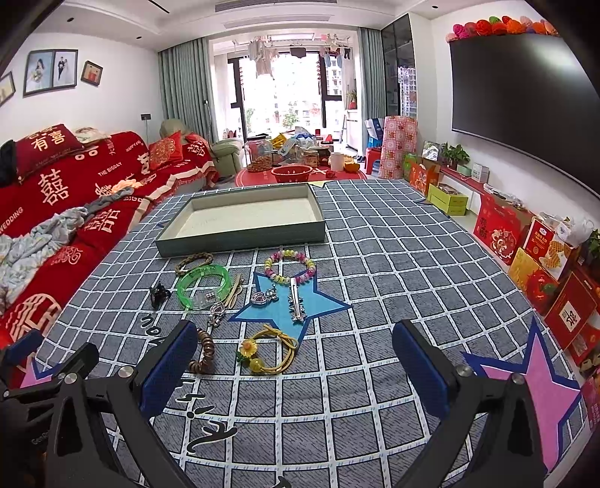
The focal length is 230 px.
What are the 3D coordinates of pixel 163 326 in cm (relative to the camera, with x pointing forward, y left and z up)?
(24.0, 15.9, -8.5)

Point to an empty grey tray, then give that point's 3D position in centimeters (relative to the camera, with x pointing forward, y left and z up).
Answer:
(240,238), at (35.7, 8.4, 2.8)

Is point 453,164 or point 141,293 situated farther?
point 453,164

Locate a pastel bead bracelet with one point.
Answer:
(289, 267)

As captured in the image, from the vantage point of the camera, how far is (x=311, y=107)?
4054 mm

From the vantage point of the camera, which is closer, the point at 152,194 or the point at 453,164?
the point at 152,194

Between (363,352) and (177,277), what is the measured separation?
10.86 inches

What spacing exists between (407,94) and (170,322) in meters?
3.253

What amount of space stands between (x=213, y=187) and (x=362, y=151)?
2354 mm

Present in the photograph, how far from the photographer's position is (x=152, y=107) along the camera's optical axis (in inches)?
90.83

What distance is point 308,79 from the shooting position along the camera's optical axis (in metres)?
3.658

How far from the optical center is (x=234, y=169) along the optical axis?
8.470 feet

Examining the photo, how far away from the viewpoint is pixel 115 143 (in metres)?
1.459

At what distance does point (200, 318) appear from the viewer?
0.251 metres

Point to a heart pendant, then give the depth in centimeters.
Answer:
[263,297], 27.2 centimeters

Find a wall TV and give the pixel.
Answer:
[525, 98]

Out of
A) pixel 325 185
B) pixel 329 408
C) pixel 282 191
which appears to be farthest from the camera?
pixel 325 185

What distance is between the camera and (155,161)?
1895 mm

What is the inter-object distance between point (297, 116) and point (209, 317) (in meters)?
4.908

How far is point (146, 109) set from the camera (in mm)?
2179

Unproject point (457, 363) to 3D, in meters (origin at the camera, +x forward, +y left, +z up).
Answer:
(0.169, -0.163, -0.106)

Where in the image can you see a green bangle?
(204,285)

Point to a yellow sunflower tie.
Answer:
[268, 351]
